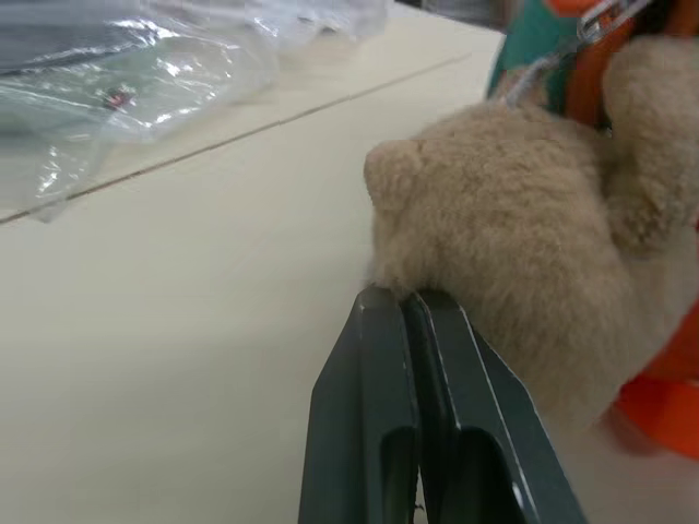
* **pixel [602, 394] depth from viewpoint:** 9.1cm
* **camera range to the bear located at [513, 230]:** 8.5cm
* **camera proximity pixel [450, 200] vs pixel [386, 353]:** pixel [386, 353]
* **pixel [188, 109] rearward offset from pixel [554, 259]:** 22.1cm
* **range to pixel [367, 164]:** 9.9cm
